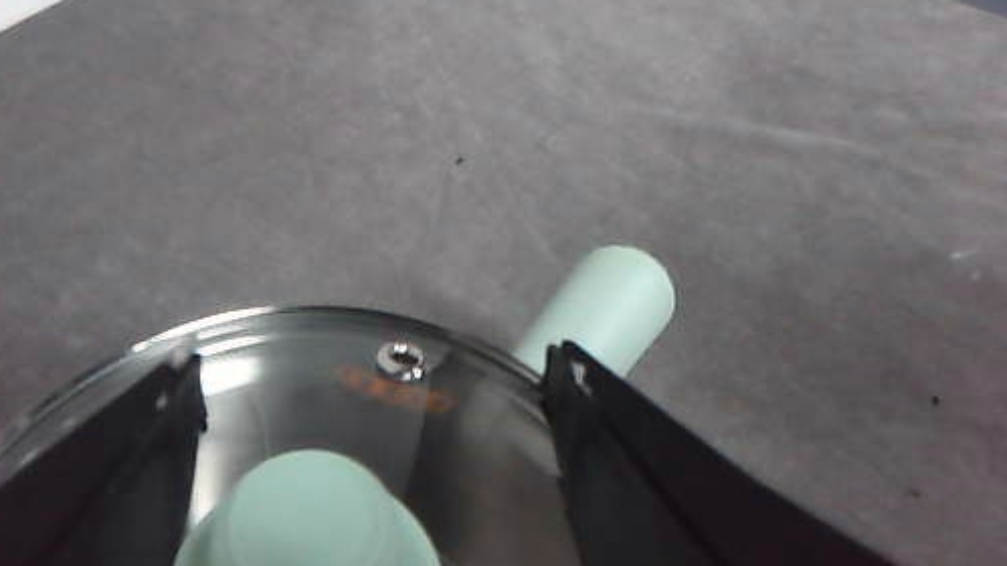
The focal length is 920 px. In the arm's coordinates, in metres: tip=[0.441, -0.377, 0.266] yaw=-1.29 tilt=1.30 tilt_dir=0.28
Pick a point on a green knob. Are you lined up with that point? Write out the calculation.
Green knob: at (302, 558)
Spot straight below the gripper: (386, 552)
Gap right in the image ≈ -0.013 m
Gap up in the image ≈ -0.002 m
Image right, in the arm's axes = (cos(yaw), sin(yaw)) = (cos(-1.29), sin(-1.29)) = (0.277, -0.961)
Image up, in the arm's axes = (-sin(yaw), cos(yaw)) = (0.961, 0.277)
Move = gap right × image right + gap up × image up = -0.013 × (0.277, -0.961) + (-0.002) × (0.961, 0.277) = (-0.006, 0.012) m
Goal = tip + move = (0.441, -0.377) + (-0.006, 0.012) = (0.435, -0.365) m
Distance to move = √((-0.006)² + 0.012²) = 0.013 m
Lined up (within 0.02 m)? 0.013 < 0.02, so yes
